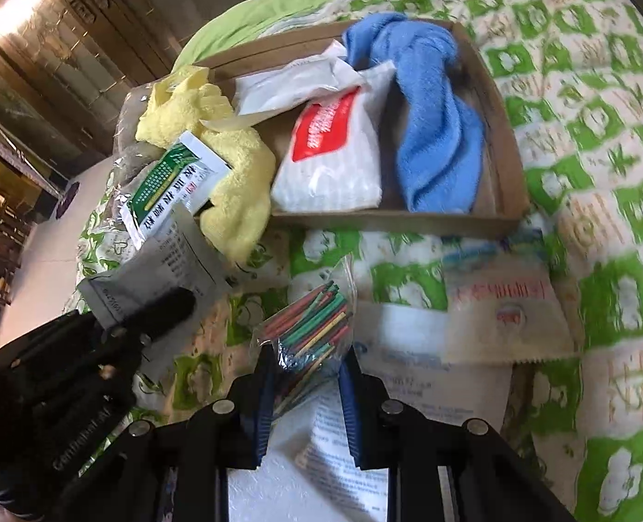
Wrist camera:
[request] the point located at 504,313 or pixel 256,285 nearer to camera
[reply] the point located at 504,313
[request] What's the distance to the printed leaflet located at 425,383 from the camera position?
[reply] 11.6 cm
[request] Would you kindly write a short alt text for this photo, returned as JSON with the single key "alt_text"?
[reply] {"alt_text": "A black gripper holds a small clear packet above a green and white patterned cloth, near an open box containing cloths and packets."}
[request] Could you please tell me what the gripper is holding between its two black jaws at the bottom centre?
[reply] A clear plastic packet of colourful thin sticks
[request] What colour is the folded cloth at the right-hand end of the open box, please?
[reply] Blue
